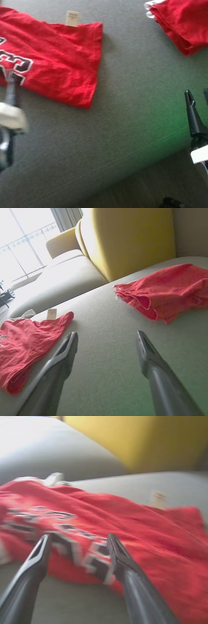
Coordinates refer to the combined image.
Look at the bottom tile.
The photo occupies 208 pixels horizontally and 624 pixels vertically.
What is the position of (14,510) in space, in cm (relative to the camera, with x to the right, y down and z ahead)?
(-12.3, -1.3, 17.8)

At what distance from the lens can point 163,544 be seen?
207mm

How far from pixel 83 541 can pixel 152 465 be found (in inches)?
20.57

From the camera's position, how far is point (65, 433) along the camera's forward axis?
872 mm

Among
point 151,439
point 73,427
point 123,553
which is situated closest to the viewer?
point 123,553

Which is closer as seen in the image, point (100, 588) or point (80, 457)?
point (100, 588)

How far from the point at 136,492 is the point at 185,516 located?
0.132 meters

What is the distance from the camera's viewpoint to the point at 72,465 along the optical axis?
52.4 cm

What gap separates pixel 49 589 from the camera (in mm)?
150

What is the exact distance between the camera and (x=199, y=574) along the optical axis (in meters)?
0.180

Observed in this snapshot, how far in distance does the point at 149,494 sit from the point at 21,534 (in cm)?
30.4

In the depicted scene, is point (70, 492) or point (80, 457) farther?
point (80, 457)

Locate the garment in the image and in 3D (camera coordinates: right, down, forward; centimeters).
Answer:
(139, 531), at (5.0, 1.6, 21.6)

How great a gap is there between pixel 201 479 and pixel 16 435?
95.5 cm

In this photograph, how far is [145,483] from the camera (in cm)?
42.4

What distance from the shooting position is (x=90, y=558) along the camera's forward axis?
0.154 metres

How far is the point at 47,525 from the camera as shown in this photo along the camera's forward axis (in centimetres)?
16.2

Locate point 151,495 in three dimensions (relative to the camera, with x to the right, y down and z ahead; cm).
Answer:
(11.4, -6.1, 36.6)
